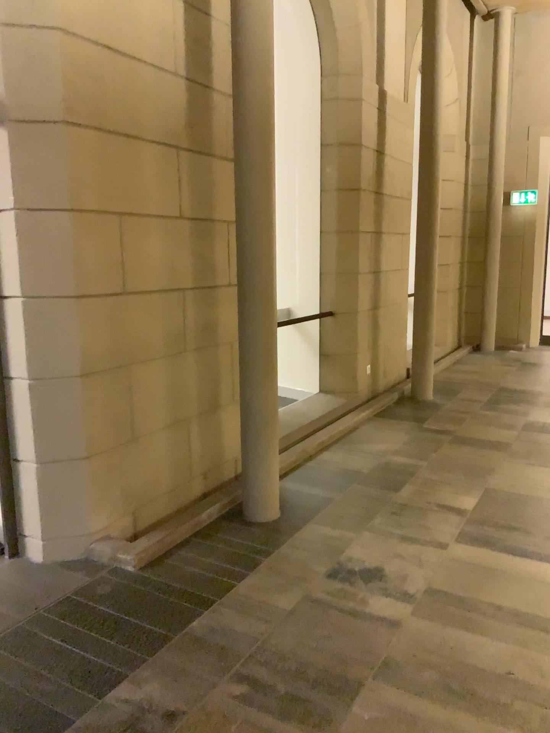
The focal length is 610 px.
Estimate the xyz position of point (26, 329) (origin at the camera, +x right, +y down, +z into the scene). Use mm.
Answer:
(-1160, -136, 2861)

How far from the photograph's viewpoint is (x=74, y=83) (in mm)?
2797

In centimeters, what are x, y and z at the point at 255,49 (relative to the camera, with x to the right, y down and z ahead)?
(-9, -152, 301)

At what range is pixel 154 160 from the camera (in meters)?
3.30

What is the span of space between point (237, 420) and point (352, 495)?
35.6 inches

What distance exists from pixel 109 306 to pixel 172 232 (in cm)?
64

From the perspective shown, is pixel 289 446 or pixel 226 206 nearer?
pixel 226 206

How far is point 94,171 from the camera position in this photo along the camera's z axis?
2.94 m

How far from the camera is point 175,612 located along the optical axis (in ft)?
8.46

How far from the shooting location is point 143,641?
7.82 ft

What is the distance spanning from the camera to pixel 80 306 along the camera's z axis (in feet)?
9.65

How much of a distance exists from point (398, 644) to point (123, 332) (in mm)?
1963

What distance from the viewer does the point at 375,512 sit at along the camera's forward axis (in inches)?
140

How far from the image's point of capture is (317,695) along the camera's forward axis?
211 centimetres

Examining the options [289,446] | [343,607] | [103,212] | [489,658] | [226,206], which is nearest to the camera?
[489,658]

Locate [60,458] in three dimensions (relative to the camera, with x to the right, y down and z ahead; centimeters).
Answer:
(-105, 49, 299)

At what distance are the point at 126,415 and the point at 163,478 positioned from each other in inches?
20.6

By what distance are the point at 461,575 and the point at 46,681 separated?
72.1 inches

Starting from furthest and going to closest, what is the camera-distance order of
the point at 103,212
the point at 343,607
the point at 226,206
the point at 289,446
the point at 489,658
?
the point at 289,446
the point at 226,206
the point at 103,212
the point at 343,607
the point at 489,658

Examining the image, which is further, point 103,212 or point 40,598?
point 103,212

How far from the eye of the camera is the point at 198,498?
3793 mm

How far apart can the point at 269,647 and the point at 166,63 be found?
2.92 meters

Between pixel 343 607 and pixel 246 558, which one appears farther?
pixel 246 558
